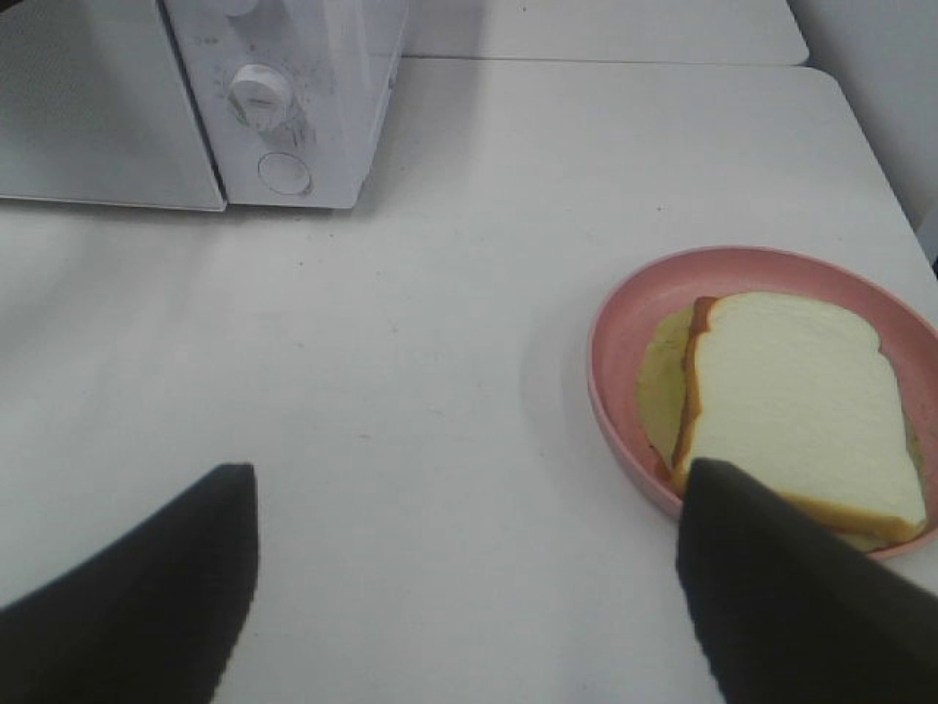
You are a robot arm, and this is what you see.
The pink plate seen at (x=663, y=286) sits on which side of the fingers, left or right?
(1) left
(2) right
(2)
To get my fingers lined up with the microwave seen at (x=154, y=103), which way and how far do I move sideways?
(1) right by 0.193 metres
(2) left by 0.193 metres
(2)
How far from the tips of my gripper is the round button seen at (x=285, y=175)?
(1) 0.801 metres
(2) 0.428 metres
(2)
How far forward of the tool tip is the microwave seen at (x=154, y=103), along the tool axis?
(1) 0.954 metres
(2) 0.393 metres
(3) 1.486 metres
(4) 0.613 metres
(2)
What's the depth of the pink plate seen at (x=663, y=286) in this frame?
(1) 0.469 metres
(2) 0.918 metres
(1)
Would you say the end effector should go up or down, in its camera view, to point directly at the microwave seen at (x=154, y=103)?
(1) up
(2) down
(1)
